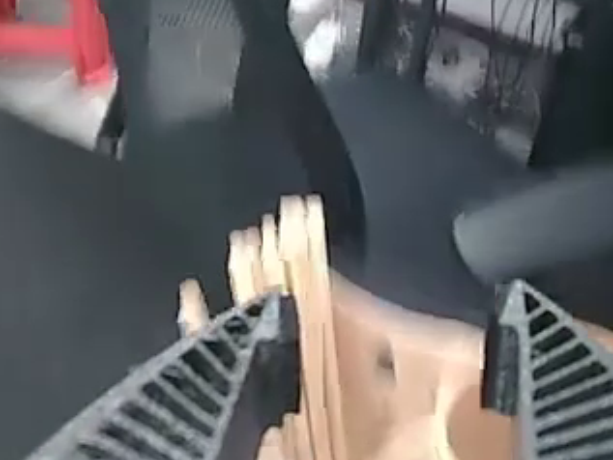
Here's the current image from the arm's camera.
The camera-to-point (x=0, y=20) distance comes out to 1946 mm.
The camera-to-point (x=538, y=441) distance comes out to 94 mm.
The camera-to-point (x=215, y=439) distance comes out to 98 mm.
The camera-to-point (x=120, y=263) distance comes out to 491 mm.
